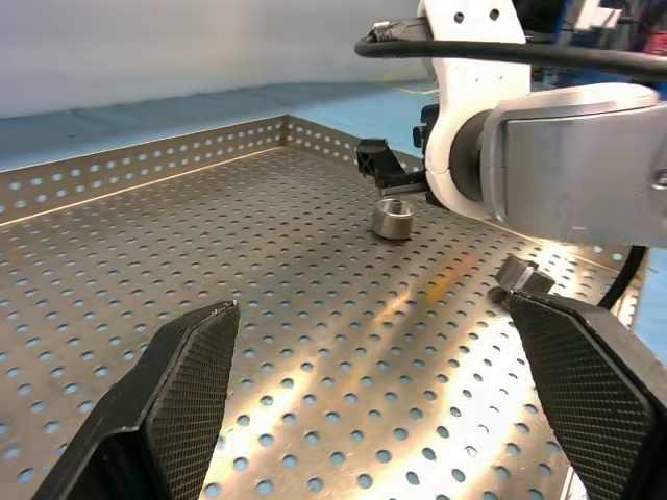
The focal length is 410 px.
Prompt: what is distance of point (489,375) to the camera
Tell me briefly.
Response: The z-distance from the camera to point (489,375) is 9.3 inches.

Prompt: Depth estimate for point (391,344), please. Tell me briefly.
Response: Point (391,344) is at a depth of 9.8 inches.

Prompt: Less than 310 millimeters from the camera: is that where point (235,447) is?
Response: Yes

